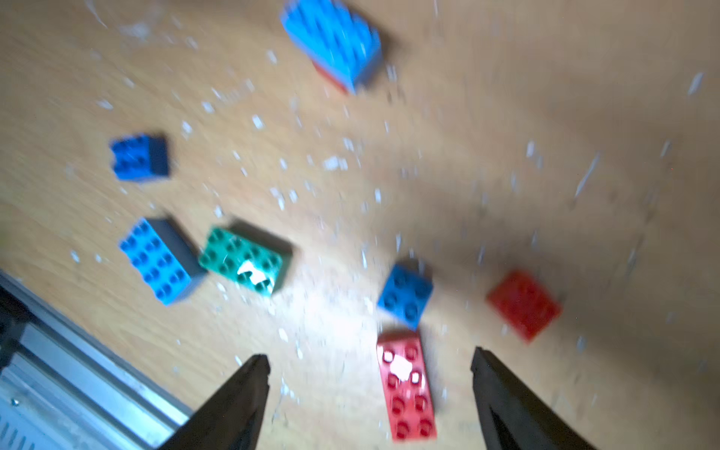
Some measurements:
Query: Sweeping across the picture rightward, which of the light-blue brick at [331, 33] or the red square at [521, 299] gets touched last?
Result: the red square
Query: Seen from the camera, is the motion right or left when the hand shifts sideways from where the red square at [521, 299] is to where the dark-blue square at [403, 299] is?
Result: left
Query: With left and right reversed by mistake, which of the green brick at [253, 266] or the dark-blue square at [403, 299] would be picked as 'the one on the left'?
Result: the dark-blue square
